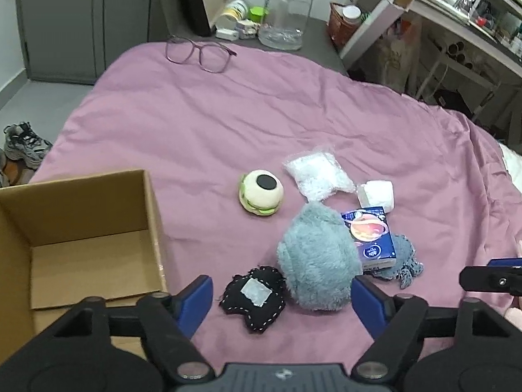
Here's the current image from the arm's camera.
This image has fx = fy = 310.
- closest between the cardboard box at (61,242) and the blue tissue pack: The cardboard box.
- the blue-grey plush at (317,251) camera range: 260 mm.
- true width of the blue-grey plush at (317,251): 70 mm.
